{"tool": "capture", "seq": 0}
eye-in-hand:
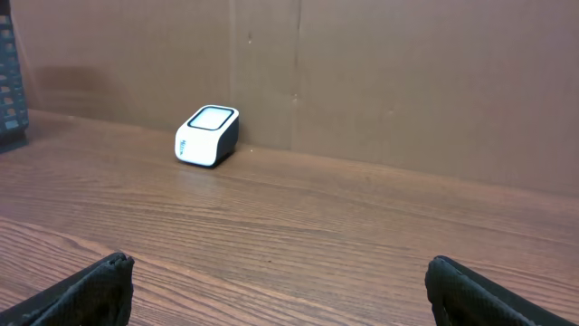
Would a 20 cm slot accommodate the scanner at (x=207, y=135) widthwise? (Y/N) Y
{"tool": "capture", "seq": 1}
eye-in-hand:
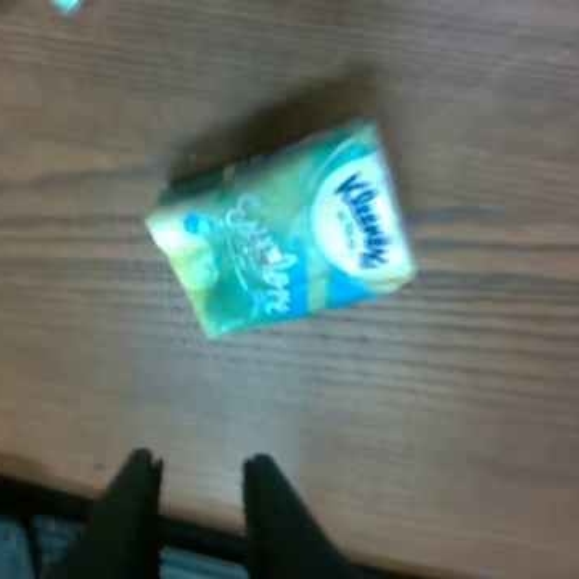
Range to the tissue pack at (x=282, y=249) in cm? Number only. 15.9
